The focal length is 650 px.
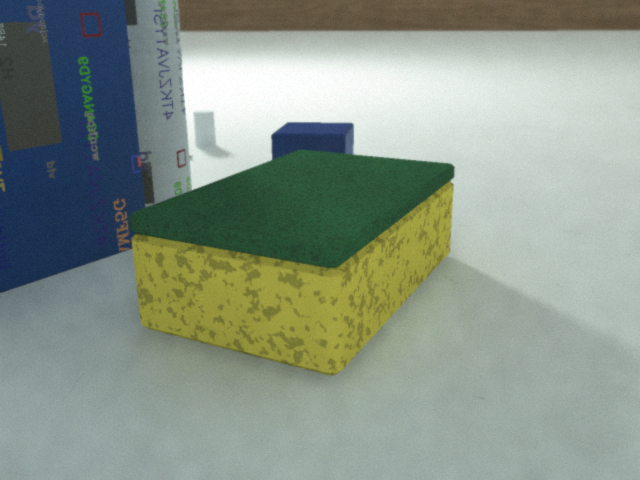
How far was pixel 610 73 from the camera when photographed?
102.6cm

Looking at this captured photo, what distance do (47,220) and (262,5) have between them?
3572 mm

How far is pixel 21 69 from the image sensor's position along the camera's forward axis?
0.227 meters

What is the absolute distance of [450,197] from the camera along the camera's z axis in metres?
0.256

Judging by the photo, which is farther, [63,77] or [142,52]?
[142,52]

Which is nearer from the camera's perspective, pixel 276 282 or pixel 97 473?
pixel 97 473

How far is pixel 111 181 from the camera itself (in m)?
0.265

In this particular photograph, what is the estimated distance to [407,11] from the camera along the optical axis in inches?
131.73

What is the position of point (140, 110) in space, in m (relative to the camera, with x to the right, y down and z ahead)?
(-0.086, -0.062, 0.314)

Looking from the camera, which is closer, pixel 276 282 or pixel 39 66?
pixel 276 282

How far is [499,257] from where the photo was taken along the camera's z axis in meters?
0.267

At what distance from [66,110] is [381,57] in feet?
4.166

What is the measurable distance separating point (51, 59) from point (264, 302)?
0.127m

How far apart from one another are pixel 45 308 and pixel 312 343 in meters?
0.104

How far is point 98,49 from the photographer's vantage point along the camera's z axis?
9.80 inches

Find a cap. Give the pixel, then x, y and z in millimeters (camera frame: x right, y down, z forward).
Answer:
[204,128], at (-86, -83, 487)

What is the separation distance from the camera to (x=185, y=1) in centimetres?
370.8

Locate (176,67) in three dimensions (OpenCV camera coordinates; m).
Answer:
(-0.071, -0.086, 0.324)
